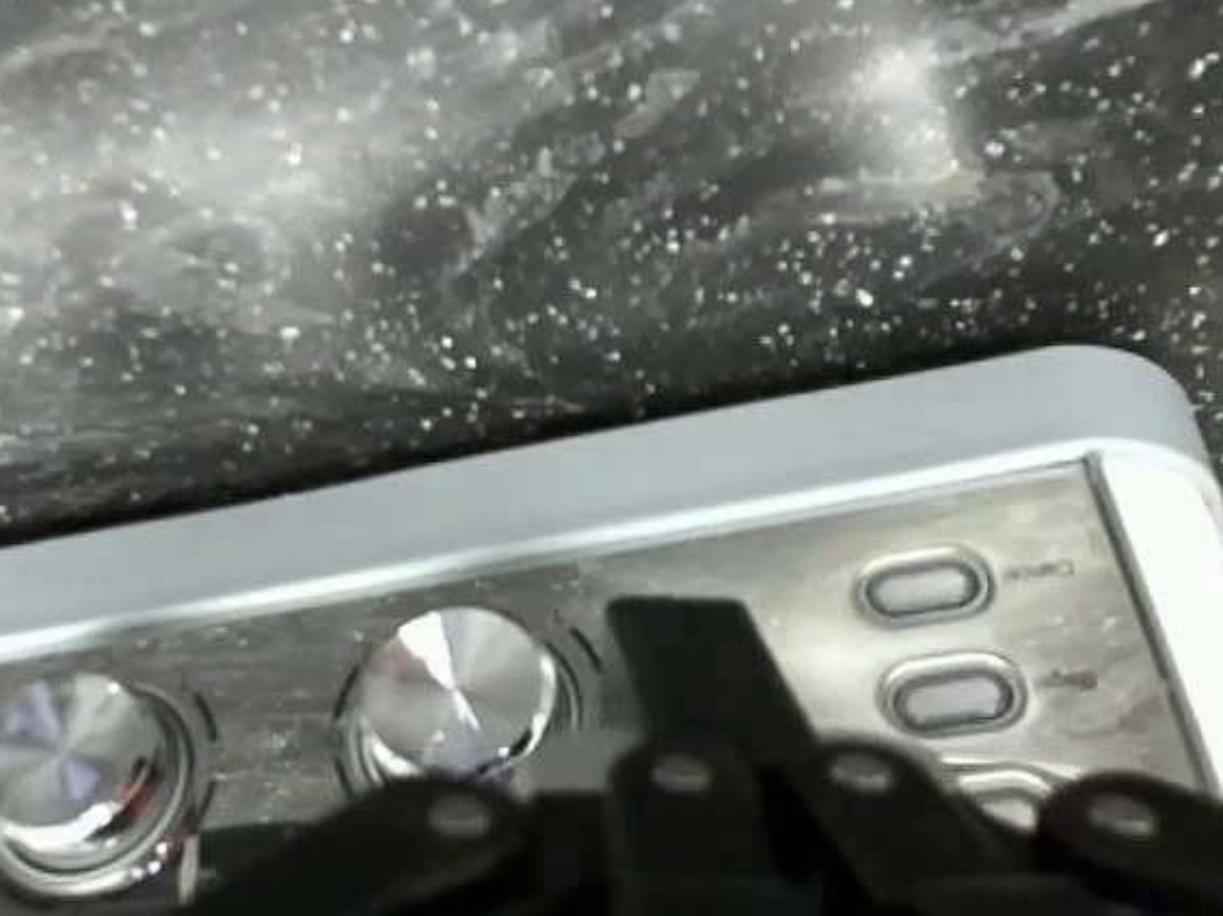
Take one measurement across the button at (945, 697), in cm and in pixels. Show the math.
Real size ≈ 1.7 cm
Opposite edges: (886, 704), (1019, 689)
Apparent size = sqrt((1019 - 886)^2 + (704 - 689)^2) = 134 px
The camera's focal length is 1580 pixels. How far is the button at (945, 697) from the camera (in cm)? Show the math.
Distance = focal length * real size / apparent size = 1580 * 1.7 / 134 = 20.0 cm
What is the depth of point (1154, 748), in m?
0.197
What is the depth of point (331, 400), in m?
0.246
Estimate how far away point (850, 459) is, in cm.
22.4
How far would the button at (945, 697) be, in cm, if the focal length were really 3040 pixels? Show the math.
Distance = focal length * real size / apparent size = 3040 * 1.7 / 134 = 38.6 cm
